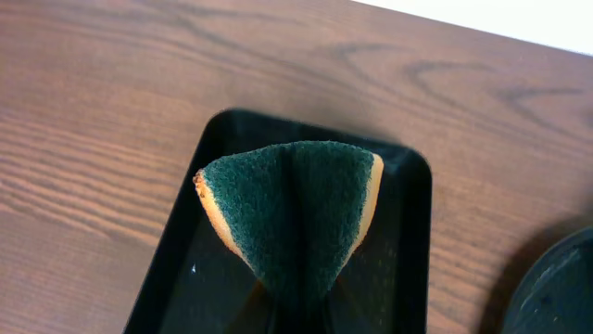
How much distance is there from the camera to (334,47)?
342 millimetres

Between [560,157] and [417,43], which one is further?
[417,43]

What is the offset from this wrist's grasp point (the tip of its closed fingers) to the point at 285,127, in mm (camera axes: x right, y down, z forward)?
(-10, -67, 154)

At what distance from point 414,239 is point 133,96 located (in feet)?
0.957

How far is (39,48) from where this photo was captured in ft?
1.023

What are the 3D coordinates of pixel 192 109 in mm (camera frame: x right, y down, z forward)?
(-105, -57, 295)

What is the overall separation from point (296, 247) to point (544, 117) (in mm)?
369

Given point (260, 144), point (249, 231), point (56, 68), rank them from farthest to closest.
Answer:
point (56, 68), point (260, 144), point (249, 231)

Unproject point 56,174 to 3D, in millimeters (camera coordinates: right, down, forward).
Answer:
(-211, 6, 258)

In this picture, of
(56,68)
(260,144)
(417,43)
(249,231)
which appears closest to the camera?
(249,231)

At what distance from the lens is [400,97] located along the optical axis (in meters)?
0.320

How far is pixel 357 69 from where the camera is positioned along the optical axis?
332mm

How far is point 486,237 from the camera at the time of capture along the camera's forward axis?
0.264 meters

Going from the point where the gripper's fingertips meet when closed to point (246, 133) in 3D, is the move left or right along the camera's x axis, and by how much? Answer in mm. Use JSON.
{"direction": "left", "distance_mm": 44}

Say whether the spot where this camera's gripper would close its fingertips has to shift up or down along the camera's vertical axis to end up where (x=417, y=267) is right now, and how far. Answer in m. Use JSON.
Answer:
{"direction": "down", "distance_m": 0.040}

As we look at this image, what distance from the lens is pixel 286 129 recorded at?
9.88 inches

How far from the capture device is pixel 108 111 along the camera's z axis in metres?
0.287

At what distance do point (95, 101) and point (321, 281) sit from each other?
313 mm

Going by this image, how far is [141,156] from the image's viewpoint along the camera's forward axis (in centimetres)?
27.1

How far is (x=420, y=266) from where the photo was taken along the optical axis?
0.218 meters

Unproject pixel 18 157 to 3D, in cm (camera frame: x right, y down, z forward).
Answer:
(-24.7, -0.9, 26.2)

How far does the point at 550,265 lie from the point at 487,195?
72 millimetres

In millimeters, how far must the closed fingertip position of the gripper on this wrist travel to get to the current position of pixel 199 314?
164

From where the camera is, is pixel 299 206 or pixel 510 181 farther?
pixel 510 181

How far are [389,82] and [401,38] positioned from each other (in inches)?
2.80
